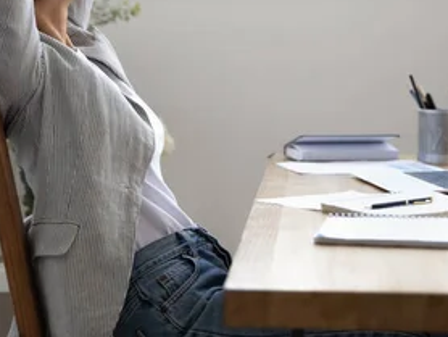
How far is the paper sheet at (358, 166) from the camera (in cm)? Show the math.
Opposite edges: (284, 168), (434, 165)
Actual size ≈ 27.7 cm
Size in the image = √((434 − 284)² + (168 − 165)²) = 150 px
Focal length ≈ 1220 px
Distance from the camera = focal length × actual size ÷ size in the image = 1220 × 27.7 ÷ 150 = 225.3 cm
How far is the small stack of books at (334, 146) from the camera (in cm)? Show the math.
Opposite edges: (283, 149), (397, 147)
Actual size ≈ 22.1 cm
Size in the image = √((397 − 283)² + (149 − 147)²) = 114 px
Distance from the camera = focal length × actual size ÷ size in the image = 1220 × 22.1 ÷ 114 = 236.5 cm
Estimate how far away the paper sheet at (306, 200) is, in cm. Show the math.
Opposite edges: (264, 203), (369, 194)
Actual size ≈ 15.6 cm
Size in the image = √((369 − 264)² + (203 − 194)²) = 105 px
Distance from the camera = focal length × actual size ÷ size in the image = 1220 × 15.6 ÷ 105 = 181.3 cm
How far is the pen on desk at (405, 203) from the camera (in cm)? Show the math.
Opposite edges: (370, 207), (432, 199)
Actual size ≈ 8.9 cm
Size in the image = √((432 − 370)² + (207 − 199)²) = 63 px
Distance from the camera = focal length × actual size ÷ size in the image = 1220 × 8.9 ÷ 63 = 172.3 cm
